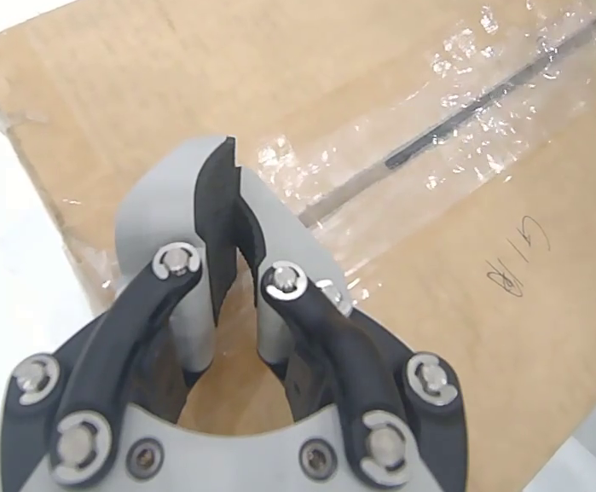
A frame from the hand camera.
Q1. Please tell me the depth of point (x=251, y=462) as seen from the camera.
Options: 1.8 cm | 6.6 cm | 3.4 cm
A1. 6.6 cm

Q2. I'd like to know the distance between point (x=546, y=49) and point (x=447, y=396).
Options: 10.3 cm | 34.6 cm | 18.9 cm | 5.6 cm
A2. 18.9 cm

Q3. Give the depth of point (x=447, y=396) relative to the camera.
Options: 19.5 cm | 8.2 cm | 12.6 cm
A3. 8.2 cm

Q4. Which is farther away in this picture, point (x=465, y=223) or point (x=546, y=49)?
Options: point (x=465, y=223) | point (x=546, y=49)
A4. point (x=546, y=49)

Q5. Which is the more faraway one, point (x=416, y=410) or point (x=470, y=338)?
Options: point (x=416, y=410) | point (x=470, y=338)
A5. point (x=470, y=338)

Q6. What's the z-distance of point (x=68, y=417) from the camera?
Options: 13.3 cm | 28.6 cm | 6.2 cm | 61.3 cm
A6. 6.2 cm

